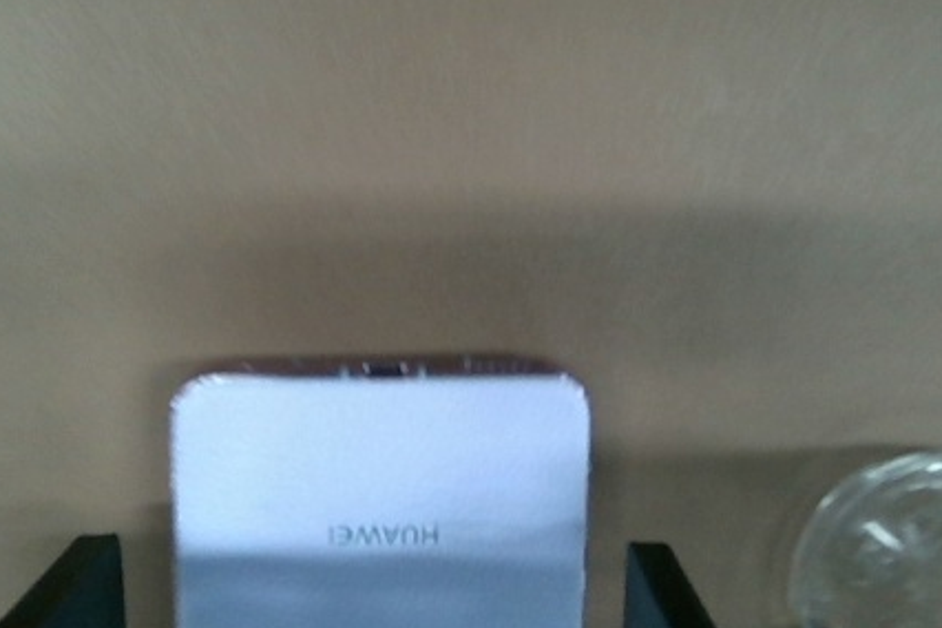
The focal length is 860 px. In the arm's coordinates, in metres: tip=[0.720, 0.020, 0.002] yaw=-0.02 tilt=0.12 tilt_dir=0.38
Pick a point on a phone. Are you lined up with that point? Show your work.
Phone: pixel (381, 511)
Where the gripper would land: (382, 562)
Error right in the image ≈ 0.000 m
Error up in the image ≈ 0.013 m
Image right, in the arm's axes = (cos(yaw), sin(yaw)) = (cos(-0.02), sin(-0.02)) = (1.000, -0.020)
Image up, in the arm's axes = (-sin(yaw), cos(yaw)) = (0.020, 1.000)
Move = error right × image right + error up × image up = 0.000 × (1.000, -0.020) + 0.013 × (0.020, 1.000) = (0.000, 0.013) m
Target = tip + move = (0.720, 0.020) + (0.000, 0.013) = (0.720, 0.033) m
Length of the move = √(0.000² + 0.013²) = 0.013 m
Lined up (within 0.02 m)? 0.013 < 0.02, so yes
